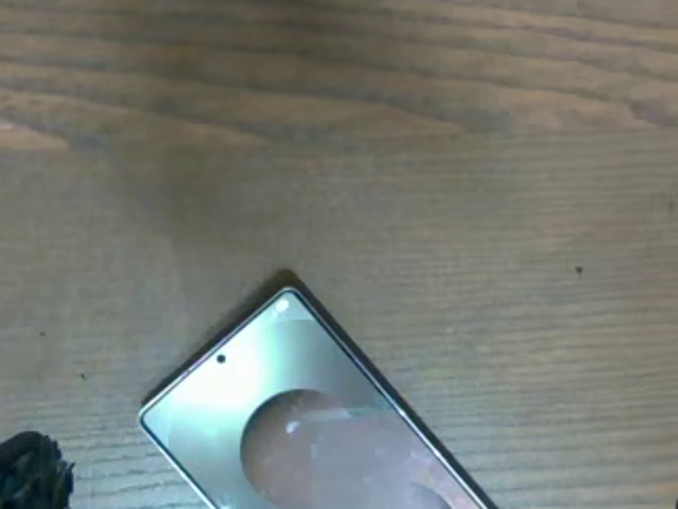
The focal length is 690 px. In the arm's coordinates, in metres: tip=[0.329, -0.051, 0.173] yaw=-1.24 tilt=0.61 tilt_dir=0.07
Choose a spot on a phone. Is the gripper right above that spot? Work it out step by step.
Phone: pixel (297, 444)
Going straight down, the gripper lands at: (297, 380)
Gap right in the image ≈ 0.001 m
Gap up in the image ≈ -0.025 m
Image right, in the arm's axes = (cos(yaw), sin(yaw)) = (cos(-1.24), sin(-1.24)) = (0.325, -0.946)
Image up, in the arm's axes = (-sin(yaw), cos(yaw)) = (0.946, 0.325)
Move = gap right × image right + gap up × image up = 0.001 × (0.325, -0.946) + (-0.025) × (0.946, 0.325) = (-0.023, -0.009) m
Goal = tip + move = (0.329, -0.051) + (-0.023, -0.009) = (0.306, -0.060) m
Distance to move = √((-0.023)² + (-0.009)²) = 0.025 m
Lined up (within 0.02 m)? 0.025 ≥ 0.02, so no
